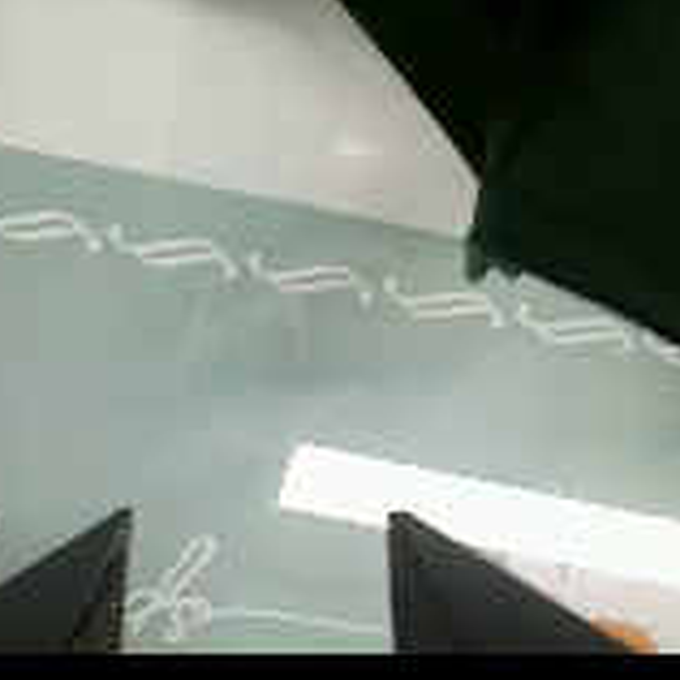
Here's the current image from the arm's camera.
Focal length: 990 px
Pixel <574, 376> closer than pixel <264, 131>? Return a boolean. false
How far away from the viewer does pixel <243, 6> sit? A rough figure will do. 23 cm
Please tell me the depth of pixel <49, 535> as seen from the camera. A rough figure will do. 31 cm
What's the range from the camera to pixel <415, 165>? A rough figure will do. 26 cm
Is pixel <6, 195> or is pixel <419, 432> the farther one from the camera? pixel <419, 432>
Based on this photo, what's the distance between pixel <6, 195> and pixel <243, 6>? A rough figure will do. 8 cm
